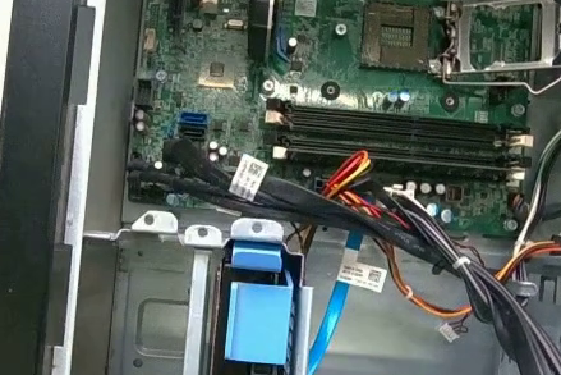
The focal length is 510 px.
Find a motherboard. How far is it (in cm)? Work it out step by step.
Location: (300, 33)
Edge pixels: (139, 54), (527, 75)
Size in pixels = sqrt((527 - 139)^2 + (75 - 54)^2) = 389 px
Actual size ≈ 23.4 cm
Distance from the camera = focal length * actual size / size in pixels = 510 * 23.4 / 389 = 30.7 cm
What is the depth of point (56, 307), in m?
0.16
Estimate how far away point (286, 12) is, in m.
0.32
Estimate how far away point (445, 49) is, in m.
0.32
